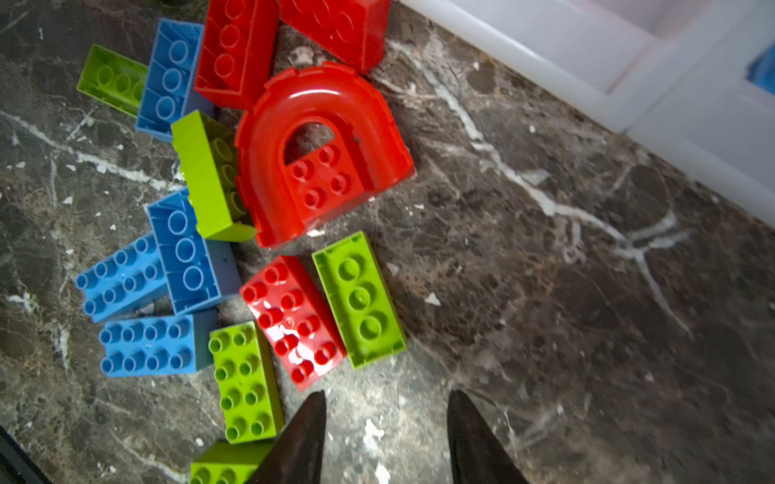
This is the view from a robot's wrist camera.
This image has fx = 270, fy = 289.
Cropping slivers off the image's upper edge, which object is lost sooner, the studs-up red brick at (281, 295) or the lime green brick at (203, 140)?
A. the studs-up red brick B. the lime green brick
B
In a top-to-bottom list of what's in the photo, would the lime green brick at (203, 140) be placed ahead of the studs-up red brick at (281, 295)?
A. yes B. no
A
